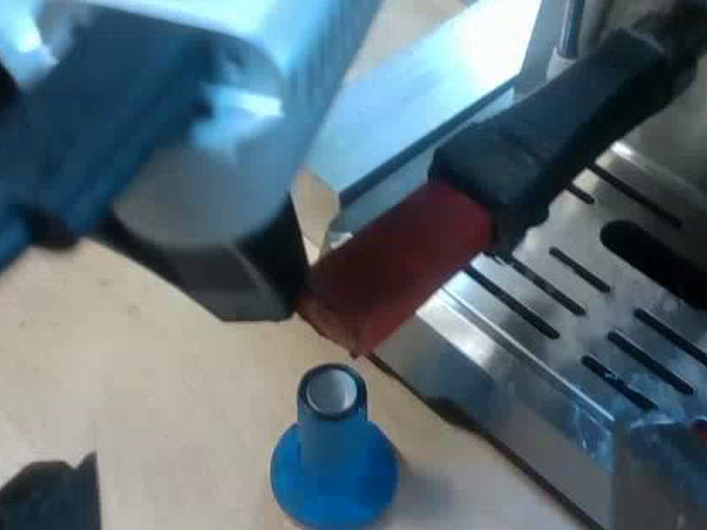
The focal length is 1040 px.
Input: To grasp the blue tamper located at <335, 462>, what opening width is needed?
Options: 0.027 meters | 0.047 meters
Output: 0.047 meters
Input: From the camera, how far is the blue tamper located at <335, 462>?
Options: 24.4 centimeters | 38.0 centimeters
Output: 38.0 centimeters
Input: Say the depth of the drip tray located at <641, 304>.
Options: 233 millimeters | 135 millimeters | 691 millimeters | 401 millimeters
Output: 401 millimeters
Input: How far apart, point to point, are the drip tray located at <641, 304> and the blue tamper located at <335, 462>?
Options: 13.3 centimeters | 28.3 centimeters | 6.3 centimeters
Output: 13.3 centimeters
